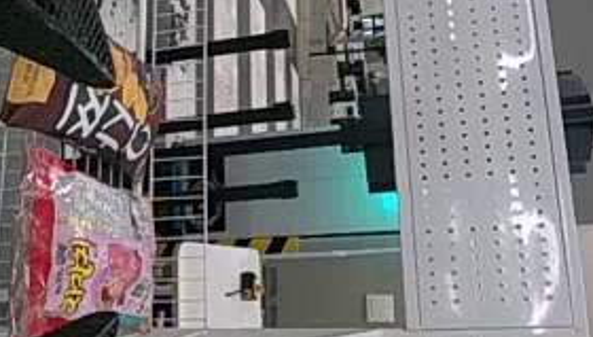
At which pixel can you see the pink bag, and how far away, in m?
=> (x=92, y=246), 0.421 m
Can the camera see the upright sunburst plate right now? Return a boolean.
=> false
